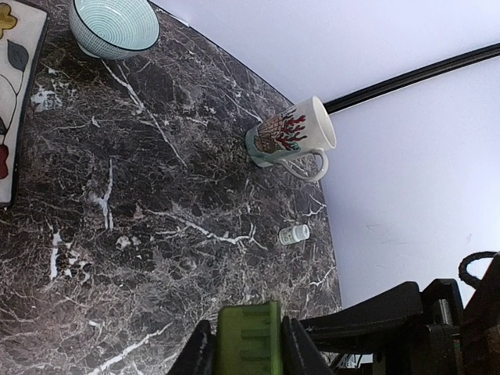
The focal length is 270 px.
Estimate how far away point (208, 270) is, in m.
0.32
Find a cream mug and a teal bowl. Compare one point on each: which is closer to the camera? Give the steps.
Cream mug: at (301, 132), depth ~ 39.9 cm
Teal bowl: at (112, 29), depth ~ 25.5 cm
Comparison: 25.5 < 39.9
Closer: teal bowl
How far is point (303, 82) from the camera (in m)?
0.70
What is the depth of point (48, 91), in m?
0.20
